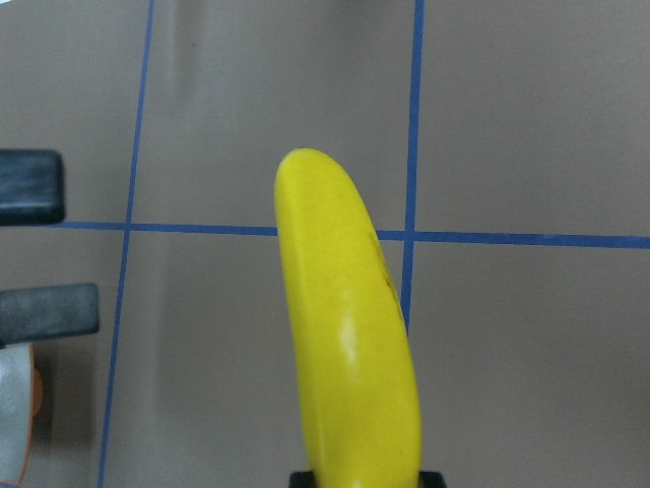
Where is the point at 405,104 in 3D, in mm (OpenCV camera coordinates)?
(84, -144, 490)

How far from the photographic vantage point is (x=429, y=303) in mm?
459

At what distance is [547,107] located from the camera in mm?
429

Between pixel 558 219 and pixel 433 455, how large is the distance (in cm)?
24.7

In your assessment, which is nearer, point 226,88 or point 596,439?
point 596,439

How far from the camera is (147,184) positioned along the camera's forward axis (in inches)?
25.29

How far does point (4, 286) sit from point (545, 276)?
0.799 meters

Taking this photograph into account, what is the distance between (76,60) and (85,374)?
0.484 meters

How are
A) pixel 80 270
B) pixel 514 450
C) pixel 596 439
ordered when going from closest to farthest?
pixel 596 439 → pixel 514 450 → pixel 80 270

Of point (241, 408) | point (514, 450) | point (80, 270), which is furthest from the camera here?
point (80, 270)

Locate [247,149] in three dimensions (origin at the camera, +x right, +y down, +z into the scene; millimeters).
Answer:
(-96, -113, 574)

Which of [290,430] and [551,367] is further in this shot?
[290,430]

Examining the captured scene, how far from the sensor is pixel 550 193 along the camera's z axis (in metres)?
0.421

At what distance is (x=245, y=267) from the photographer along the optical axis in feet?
1.831

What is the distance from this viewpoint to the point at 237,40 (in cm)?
59.7

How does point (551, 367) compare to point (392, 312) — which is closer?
point (392, 312)

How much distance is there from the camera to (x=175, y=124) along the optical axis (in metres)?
0.631

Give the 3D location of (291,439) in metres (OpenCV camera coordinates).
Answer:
(-0.036, 0.214, 0.509)

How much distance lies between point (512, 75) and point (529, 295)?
20.8 centimetres

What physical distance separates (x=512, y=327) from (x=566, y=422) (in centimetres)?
8.8

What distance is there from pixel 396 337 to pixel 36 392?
0.690m

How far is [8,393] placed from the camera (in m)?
0.665

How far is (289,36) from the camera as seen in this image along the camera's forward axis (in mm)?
563
